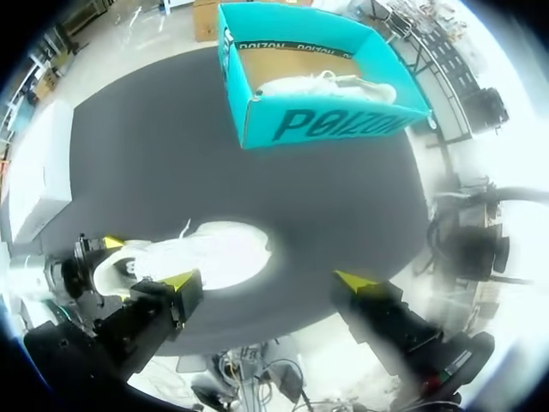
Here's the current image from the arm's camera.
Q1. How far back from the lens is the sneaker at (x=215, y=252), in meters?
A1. 0.246 m

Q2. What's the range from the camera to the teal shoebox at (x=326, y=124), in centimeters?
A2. 26.5 cm

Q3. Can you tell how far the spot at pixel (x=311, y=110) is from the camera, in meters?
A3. 0.208 m

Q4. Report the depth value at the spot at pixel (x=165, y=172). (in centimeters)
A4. 28.5 cm

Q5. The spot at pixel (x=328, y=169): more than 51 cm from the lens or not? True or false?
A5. false

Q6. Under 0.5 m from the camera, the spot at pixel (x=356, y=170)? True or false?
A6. true

